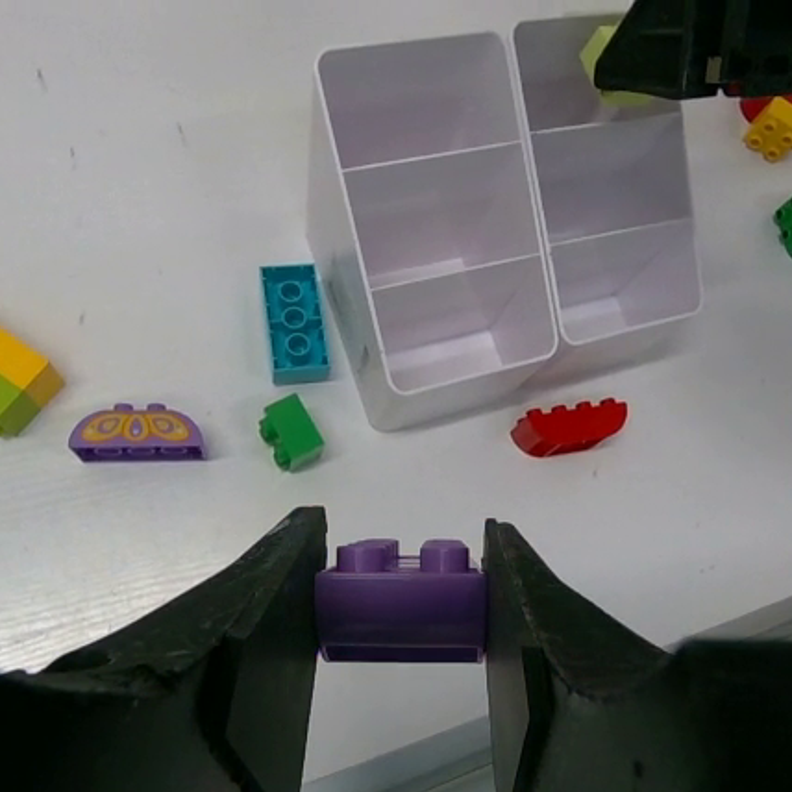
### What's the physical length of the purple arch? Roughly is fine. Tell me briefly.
Around 61 millimetres long.

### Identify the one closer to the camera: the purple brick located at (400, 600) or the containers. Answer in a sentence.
The purple brick is the nearer one.

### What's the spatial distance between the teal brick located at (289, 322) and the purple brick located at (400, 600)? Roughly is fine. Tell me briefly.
Roughly 308 millimetres.

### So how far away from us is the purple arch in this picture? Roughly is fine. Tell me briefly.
359 millimetres, roughly.

